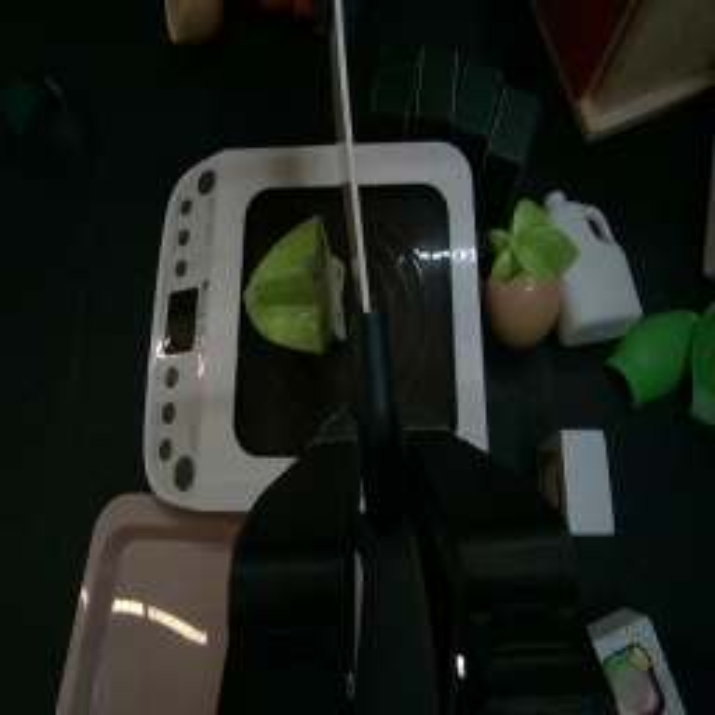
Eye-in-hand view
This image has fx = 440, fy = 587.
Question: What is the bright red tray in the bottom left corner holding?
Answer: The tray is pinkish-beige, not red, and looks empty.

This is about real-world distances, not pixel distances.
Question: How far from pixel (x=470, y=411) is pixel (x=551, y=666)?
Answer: approximately 0.148 m

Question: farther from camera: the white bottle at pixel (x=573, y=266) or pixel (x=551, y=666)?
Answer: the white bottle at pixel (x=573, y=266)

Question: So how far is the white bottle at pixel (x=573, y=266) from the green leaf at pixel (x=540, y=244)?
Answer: approximately 0.024 m

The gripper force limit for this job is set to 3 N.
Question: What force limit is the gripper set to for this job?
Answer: 3 N

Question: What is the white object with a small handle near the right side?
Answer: A toy jug or bottle

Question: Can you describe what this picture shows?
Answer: A black gripper holds a thin blade-like tool over a white toy appliance with a green piece on its dark panel, surrounded by other toy items on a dark surface.

